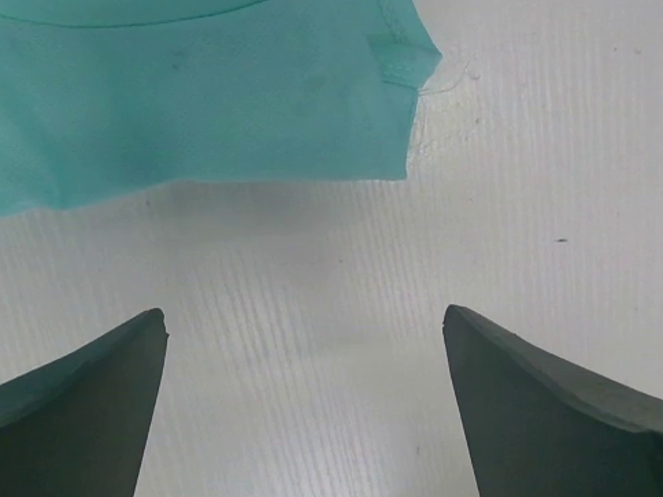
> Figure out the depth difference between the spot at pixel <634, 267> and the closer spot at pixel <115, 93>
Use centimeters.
5.9
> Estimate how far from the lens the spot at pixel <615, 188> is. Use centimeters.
24.1
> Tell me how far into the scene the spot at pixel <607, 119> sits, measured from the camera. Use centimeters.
23.2
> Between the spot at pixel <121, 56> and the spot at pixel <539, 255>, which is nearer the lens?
spot at pixel <121, 56>
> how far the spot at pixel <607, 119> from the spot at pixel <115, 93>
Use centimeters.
20.1
